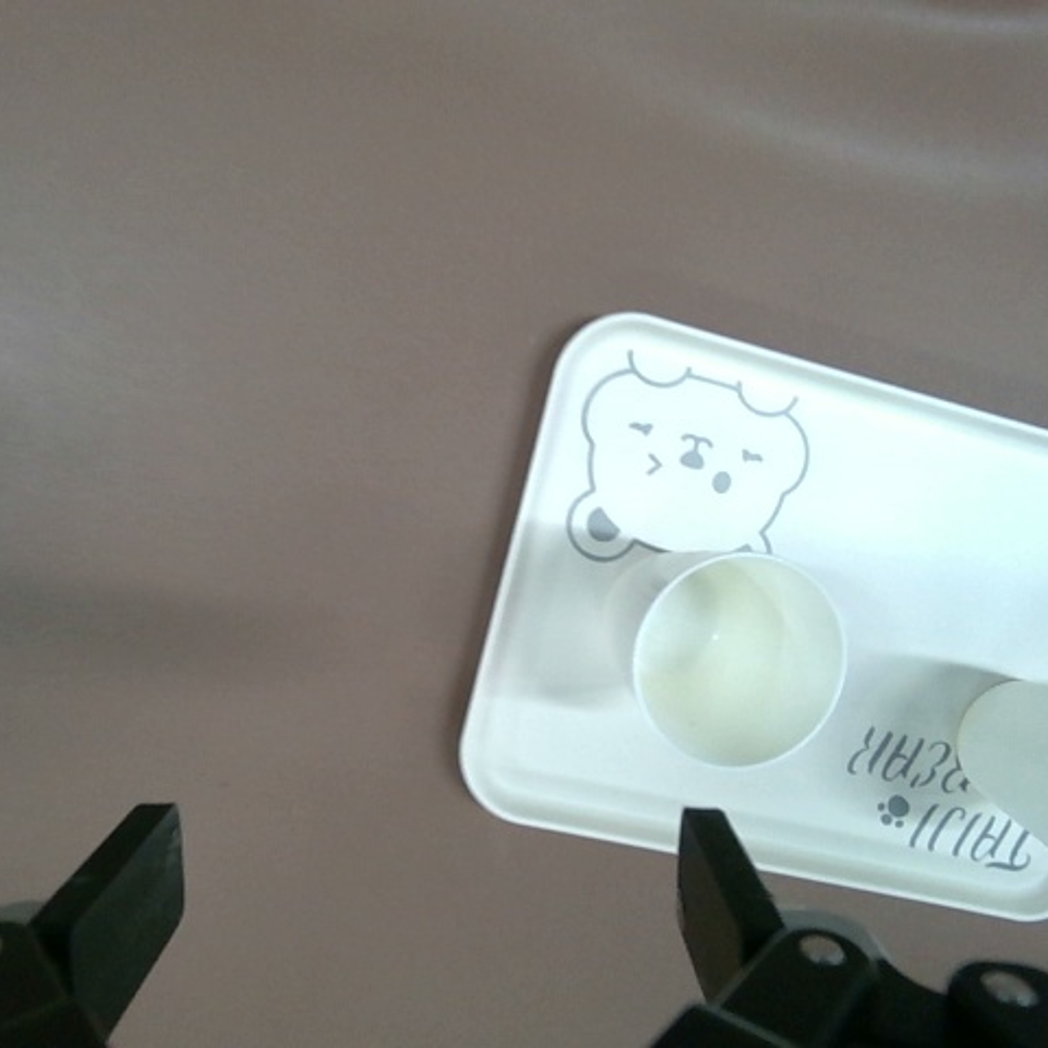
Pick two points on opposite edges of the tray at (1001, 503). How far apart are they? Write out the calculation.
Actual size ≈ 22.3 cm
Opposite edges: (803, 877), (923, 398)
Size in the image = √((923 - 803)² + (877 - 398)²) = 494 px
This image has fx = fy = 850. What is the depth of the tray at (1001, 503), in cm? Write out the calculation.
Depth = focal length × actual size / size in the image = 850 × 22.3 / 494 = 38.4 cm
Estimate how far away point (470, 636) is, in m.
0.365
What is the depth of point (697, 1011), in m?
0.086
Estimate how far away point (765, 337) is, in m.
0.367
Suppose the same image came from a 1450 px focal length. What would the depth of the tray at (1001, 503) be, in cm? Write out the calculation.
Depth = focal length × actual size / size in the image = 1450 × 22.3 / 494 = 65.5 cm
